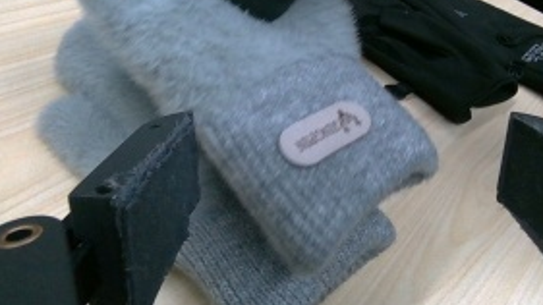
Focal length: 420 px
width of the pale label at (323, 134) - 1.5 centimetres
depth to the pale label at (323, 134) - 14.2 centimetres
